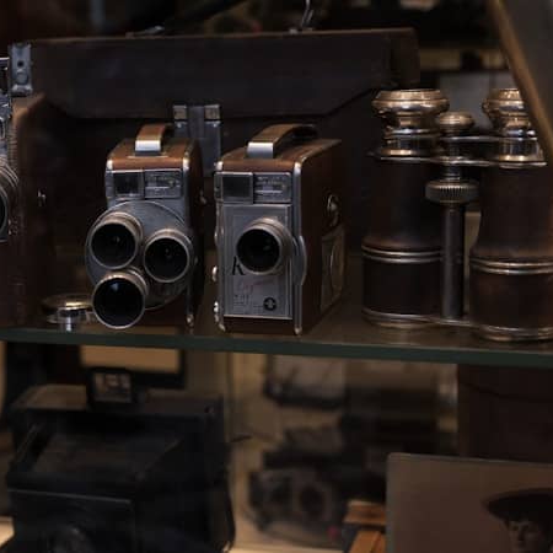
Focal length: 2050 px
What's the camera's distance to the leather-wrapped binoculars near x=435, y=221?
51.1 inches

